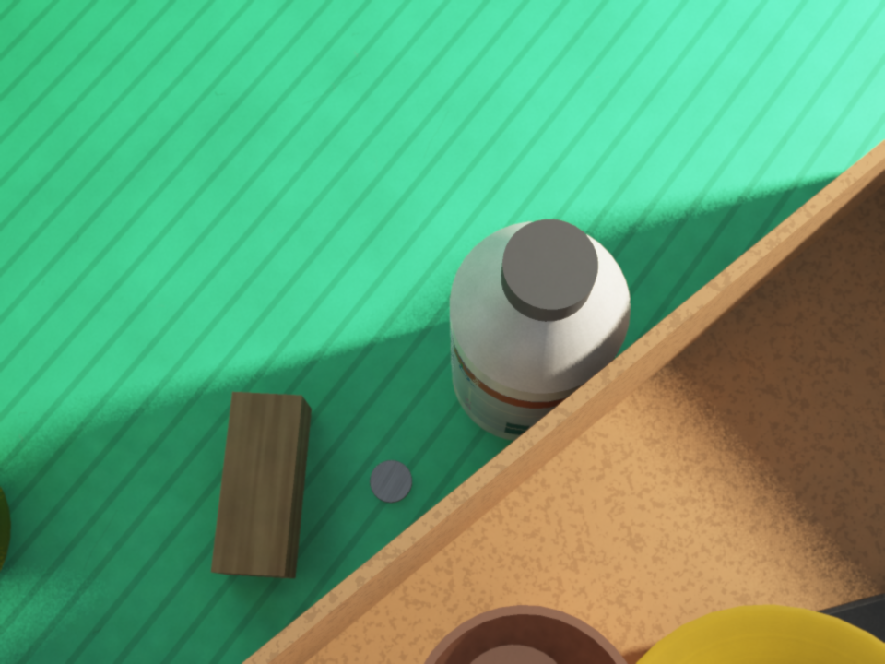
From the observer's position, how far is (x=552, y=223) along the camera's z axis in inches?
12.13

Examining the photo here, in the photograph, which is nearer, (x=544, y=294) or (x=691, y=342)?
(x=544, y=294)

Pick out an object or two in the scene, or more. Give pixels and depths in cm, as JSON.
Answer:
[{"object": "block", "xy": [262, 486], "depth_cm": 39.9}]

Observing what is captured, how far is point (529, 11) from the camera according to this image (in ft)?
1.609

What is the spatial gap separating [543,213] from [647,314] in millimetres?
68

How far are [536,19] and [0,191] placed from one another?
0.274 m

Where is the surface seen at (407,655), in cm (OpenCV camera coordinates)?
(-1.4, 13.3, 40.3)

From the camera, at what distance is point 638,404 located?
431 mm

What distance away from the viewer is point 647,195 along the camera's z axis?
0.462m

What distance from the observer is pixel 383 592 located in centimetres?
38.1

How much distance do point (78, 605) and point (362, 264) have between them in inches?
7.58

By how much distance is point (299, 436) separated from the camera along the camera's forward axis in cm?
40.7

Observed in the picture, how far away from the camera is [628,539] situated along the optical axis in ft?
1.361

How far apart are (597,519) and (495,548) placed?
0.045m

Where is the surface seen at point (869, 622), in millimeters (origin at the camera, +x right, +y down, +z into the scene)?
(173, 118, 396)

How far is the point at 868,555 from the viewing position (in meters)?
0.411

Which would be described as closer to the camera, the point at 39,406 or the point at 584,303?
the point at 584,303

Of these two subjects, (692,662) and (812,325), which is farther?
(812,325)
